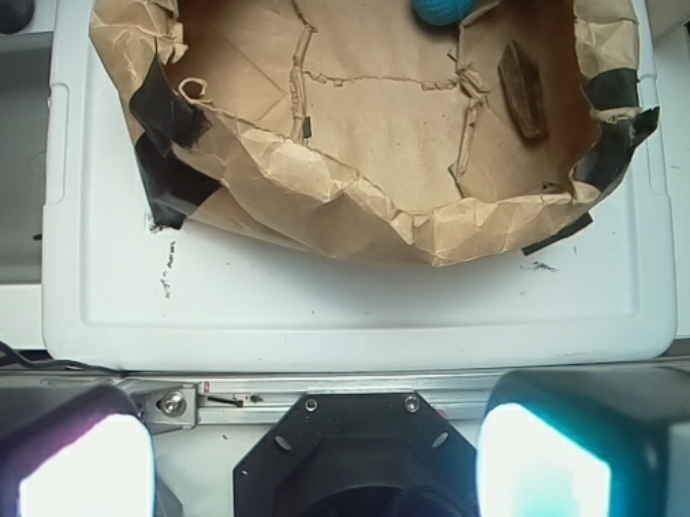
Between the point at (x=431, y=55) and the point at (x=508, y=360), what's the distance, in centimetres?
20.9 cm
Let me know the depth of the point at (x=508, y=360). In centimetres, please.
30.0 cm
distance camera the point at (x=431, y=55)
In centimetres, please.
30.7 cm
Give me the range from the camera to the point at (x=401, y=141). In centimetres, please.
29.9 cm
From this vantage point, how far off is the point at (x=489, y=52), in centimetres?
30.5 cm
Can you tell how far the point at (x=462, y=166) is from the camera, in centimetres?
29.9 cm
